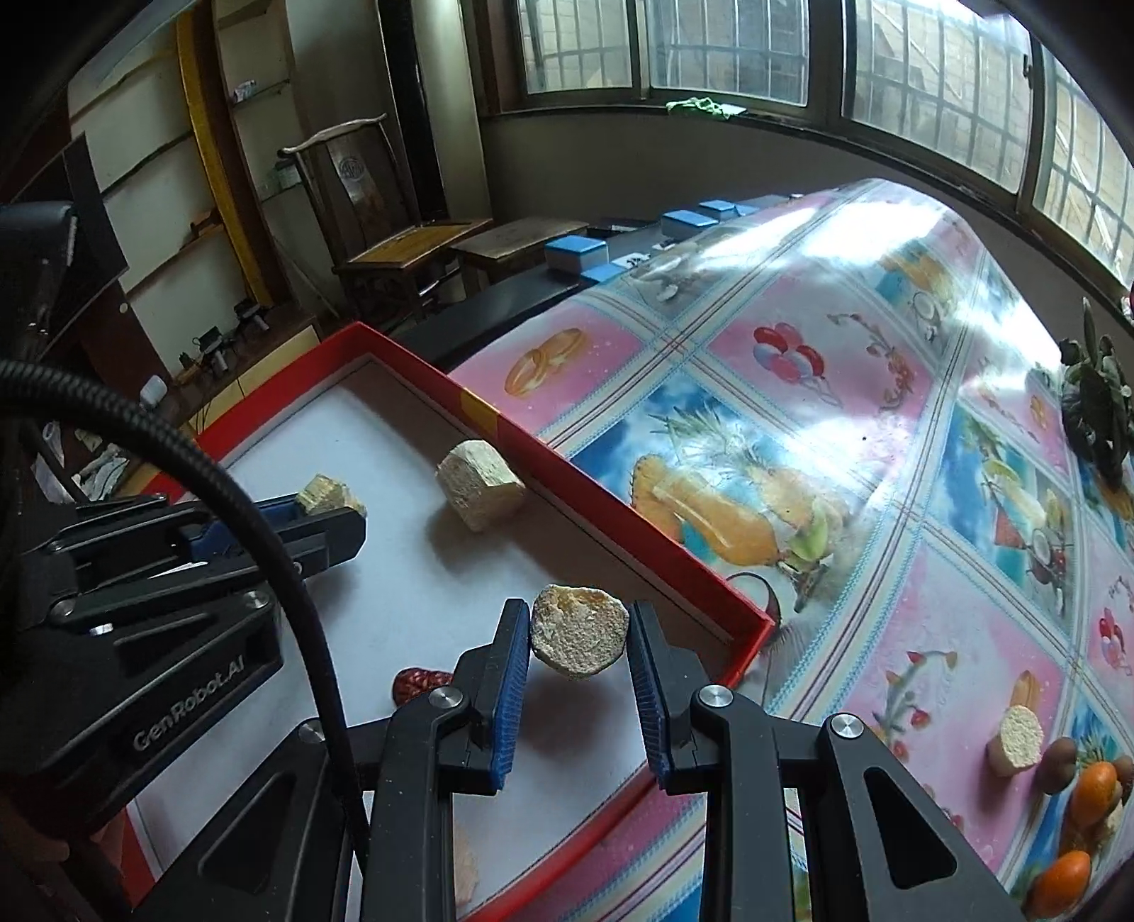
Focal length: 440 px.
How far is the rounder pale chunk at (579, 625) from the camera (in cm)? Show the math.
True size: about 2.6 cm
Opposite edges: (575, 680), (582, 586)
Apparent size = sqrt((582 - 575)^2 + (680 - 586)^2) = 94 px
Depth = focal length * true size / apparent size = 440 * 2.6 / 94 = 12.2 cm
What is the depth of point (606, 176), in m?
1.205
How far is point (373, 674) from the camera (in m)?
0.131
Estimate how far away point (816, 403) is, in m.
0.204
